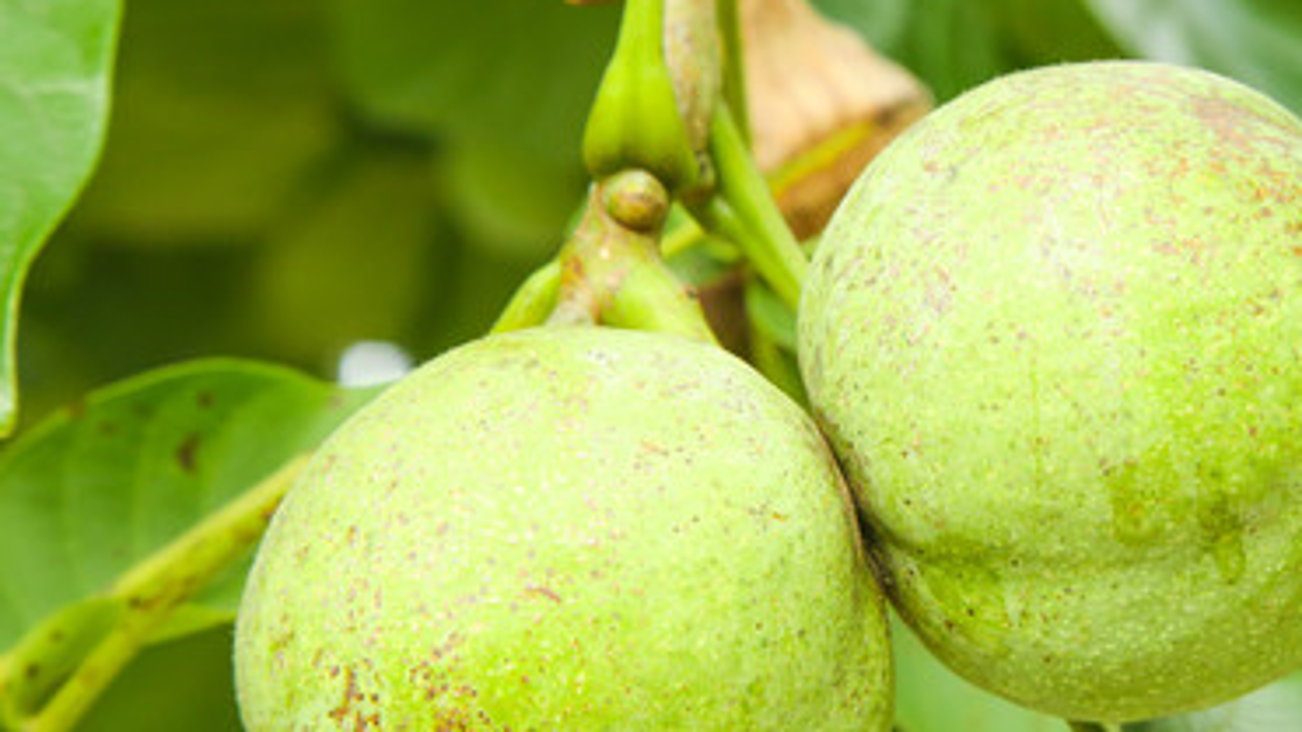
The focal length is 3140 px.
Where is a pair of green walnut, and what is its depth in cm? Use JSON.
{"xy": [712, 569], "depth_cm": 20.4}
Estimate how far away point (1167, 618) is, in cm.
21.4
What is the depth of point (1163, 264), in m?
0.209
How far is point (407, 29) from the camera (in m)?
0.379
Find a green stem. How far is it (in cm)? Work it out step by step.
Pixel: (750, 211)
Opposite edges: (715, 113), (796, 306)
Span in pixels = √((796 − 715)² + (306 − 113)²) = 209 px
Physical span ≈ 1.6 cm
Depth = focal length × physical span ÷ span in pixels = 3140 × 1.6 ÷ 209 = 24.0 cm
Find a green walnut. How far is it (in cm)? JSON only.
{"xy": [565, 660], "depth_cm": 20.0}
